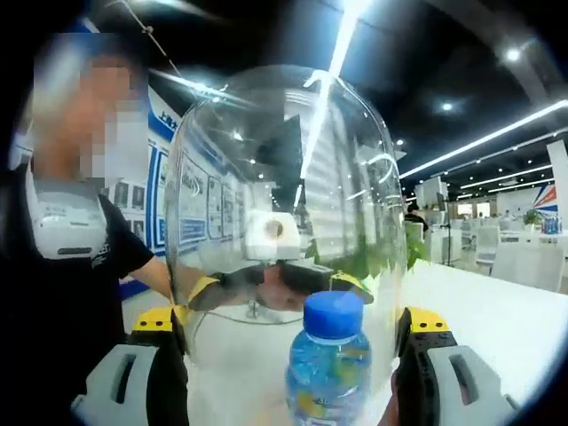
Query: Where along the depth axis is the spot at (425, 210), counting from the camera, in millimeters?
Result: around 3586mm
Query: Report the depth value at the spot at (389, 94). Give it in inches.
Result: around 78.7in
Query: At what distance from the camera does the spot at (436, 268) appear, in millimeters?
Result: around 800mm
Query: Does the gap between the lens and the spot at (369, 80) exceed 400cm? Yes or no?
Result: no
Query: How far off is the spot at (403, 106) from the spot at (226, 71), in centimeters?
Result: around 257.8cm
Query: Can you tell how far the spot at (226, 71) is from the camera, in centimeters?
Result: around 176.7cm
